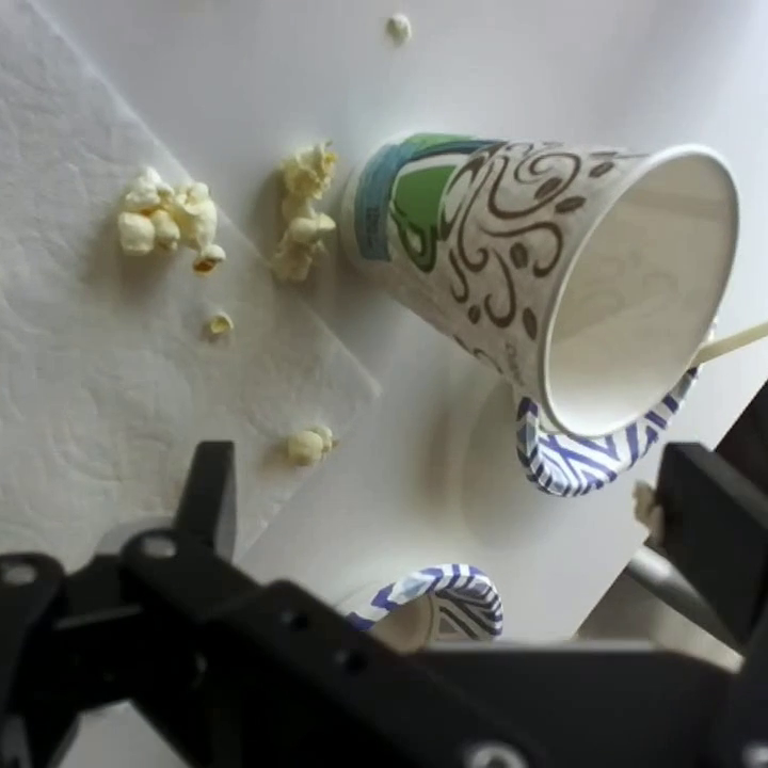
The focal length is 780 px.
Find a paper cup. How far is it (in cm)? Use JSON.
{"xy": [548, 243], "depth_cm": 20.9}
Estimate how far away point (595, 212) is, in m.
0.20
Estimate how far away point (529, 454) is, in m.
0.37
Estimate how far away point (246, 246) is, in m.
0.28
